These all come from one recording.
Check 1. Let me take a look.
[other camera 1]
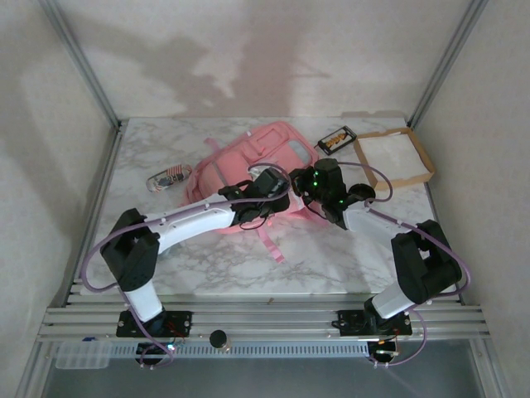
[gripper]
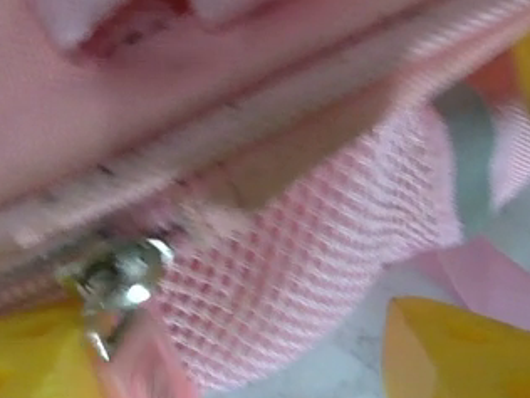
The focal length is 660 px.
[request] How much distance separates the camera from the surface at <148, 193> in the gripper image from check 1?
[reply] 8.2cm.
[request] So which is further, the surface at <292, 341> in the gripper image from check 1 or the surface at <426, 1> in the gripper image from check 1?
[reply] The surface at <292, 341> in the gripper image from check 1.
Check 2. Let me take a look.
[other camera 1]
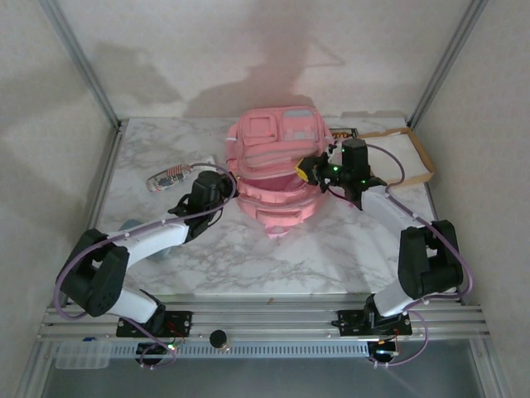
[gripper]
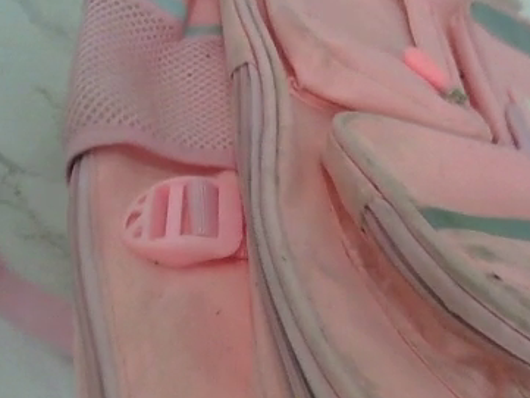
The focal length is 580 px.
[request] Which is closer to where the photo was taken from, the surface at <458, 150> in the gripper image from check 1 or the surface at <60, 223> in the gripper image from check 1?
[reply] The surface at <60, 223> in the gripper image from check 1.
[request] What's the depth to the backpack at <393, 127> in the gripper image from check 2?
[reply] 20.3cm.
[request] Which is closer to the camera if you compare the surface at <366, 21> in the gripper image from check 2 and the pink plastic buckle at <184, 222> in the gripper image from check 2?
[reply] The pink plastic buckle at <184, 222> in the gripper image from check 2.
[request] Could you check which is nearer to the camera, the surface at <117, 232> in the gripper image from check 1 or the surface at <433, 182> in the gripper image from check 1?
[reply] The surface at <117, 232> in the gripper image from check 1.
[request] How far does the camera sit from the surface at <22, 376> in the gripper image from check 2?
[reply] 22.1cm.
